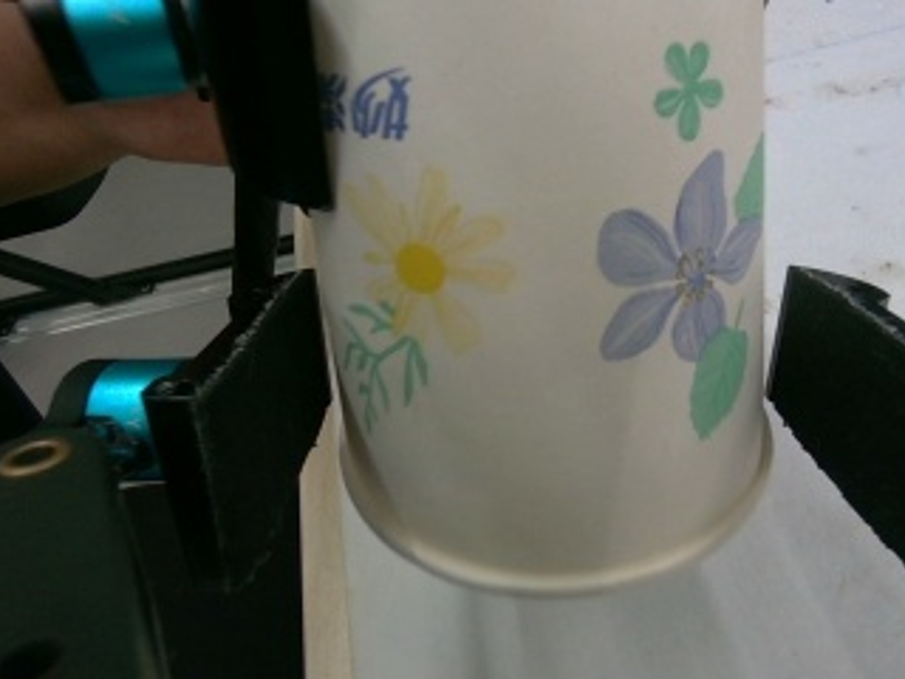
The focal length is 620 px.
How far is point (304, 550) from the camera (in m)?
0.180
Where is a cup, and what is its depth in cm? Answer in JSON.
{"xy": [538, 284], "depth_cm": 7.6}
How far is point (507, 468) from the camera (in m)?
0.083
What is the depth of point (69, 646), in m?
0.045
